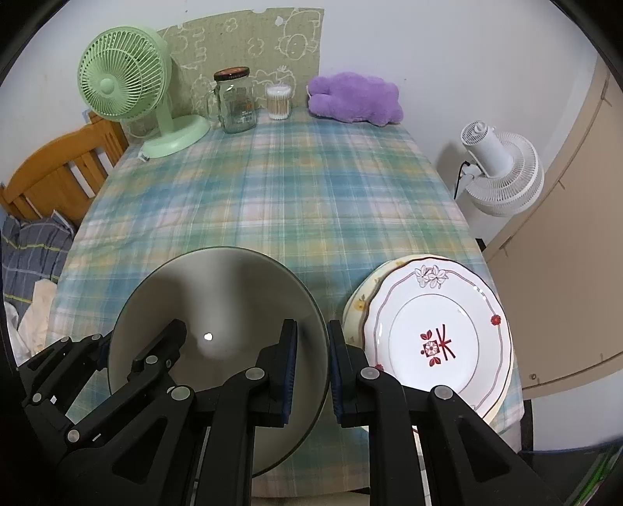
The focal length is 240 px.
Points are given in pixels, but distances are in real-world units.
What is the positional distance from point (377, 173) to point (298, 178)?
0.138 metres

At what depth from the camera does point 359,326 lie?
0.202 meters

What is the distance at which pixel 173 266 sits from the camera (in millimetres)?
130

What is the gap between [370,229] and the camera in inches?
12.36

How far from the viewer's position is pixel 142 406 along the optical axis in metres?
0.071

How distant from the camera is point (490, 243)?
1.084m

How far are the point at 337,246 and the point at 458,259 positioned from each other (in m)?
0.178

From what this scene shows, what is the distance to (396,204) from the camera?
0.342 metres

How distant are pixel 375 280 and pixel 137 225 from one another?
35.5 cm

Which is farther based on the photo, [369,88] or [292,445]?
[369,88]

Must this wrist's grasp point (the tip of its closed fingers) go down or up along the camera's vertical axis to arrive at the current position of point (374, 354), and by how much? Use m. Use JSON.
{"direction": "down", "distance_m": 0.036}

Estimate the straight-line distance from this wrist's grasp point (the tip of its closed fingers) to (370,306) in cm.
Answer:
8.9

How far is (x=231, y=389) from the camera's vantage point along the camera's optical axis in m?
0.068

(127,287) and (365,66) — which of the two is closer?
(127,287)

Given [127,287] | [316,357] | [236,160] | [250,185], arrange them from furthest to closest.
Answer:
1. [236,160]
2. [250,185]
3. [127,287]
4. [316,357]

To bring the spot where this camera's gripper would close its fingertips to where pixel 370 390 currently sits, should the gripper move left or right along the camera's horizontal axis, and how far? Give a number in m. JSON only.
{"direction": "right", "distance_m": 0.019}

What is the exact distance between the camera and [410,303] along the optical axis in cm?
23.0

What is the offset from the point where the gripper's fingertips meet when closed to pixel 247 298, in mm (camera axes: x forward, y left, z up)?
(9, 38, 17)

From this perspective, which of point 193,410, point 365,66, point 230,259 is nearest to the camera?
point 193,410

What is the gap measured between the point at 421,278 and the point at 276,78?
55.1 cm

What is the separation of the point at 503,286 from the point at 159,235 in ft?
4.849

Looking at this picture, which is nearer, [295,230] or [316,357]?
[316,357]

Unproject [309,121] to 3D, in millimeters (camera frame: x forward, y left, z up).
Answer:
(472, 0, 328)

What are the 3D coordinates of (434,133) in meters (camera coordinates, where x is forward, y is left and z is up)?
(0.594, -0.393, 0.419)

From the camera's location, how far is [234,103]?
37.4cm

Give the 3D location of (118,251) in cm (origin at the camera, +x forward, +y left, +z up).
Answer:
(27.9, 29.1, 2.3)

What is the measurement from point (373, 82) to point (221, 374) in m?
0.601
